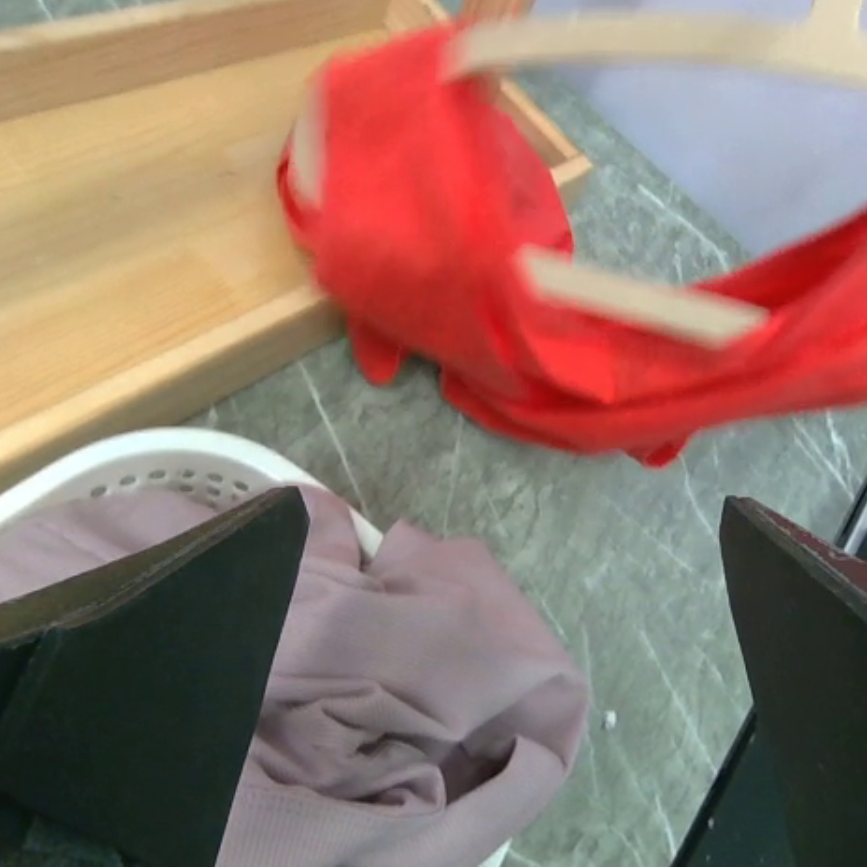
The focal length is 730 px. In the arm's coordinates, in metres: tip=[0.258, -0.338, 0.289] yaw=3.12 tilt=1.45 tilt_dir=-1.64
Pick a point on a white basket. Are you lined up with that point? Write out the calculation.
White basket: at (215, 466)
Going straight down, the gripper lands at: (381, 652)
Error right in the picture ≈ -0.072 m
Error up in the picture ≈ 0.088 m
Picture right, in the arm's axes = (cos(yaw), sin(yaw)) = (cos(3.12), sin(3.12)) = (-1.000, 0.022)
Picture up, in the arm's axes = (-sin(yaw), cos(yaw)) = (-0.022, -1.000)
Move = error right × picture right + error up × picture up = -0.072 × (-1.000, 0.022) + 0.088 × (-0.022, -1.000) = (0.070, -0.090) m
New position = tip + move = (0.258, -0.338) + (0.070, -0.090) = (0.328, -0.428) m
Length of the move = √(0.070² + (-0.090)²) = 0.114 m
Lined up (within 0.02 m)? 0.114 ≥ 0.02, so no
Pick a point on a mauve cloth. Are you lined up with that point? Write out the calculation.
Mauve cloth: at (423, 718)
Going straight down, the gripper lands at: (381, 652)
Error right in the picture ≈ 0.016 m
Error up in the picture ≈ -0.020 m
Picture right, in the arm's axes = (cos(yaw), sin(yaw)) = (cos(3.12), sin(3.12)) = (-1.000, 0.022)
Picture up, in the arm's axes = (-sin(yaw), cos(yaw)) = (-0.022, -1.000)
Move = error right × picture right + error up × picture up = 0.016 × (-1.000, 0.022) + (-0.020) × (-0.022, -1.000) = (-0.016, 0.020) m
New position = tip + move = (0.258, -0.338) + (-0.016, 0.020) = (0.242, -0.318) m
Length of the move = √((-0.016)² + 0.020²) = 0.026 m
Lined up (within 0.02 m)? 0.026 ≥ 0.02, so no
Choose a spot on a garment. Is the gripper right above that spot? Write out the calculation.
Garment: at (423, 221)
Going straight down, the gripper lands at: (381, 652)
Error right in the picture ≈ -0.009 m, ignoring height (the point only appears right of the landing spot because of the viewpoint)
Error up in the picture ≈ 0.188 m
Picture right, in the arm's axes = (cos(yaw), sin(yaw)) = (cos(3.12), sin(3.12)) = (-1.000, 0.022)
Picture up, in the arm's axes = (-sin(yaw), cos(yaw)) = (-0.022, -1.000)
Move = error right × picture right + error up × picture up = -0.009 × (-1.000, 0.022) + 0.188 × (-0.022, -1.000) = (0.005, -0.188) m
New position = tip + move = (0.258, -0.338) + (0.005, -0.188) = (0.263, -0.526) m
Length of the move = √(0.005² + (-0.188)²) = 0.188 m
Lined up (within 0.02 m)? 0.188 ≥ 0.02, so no
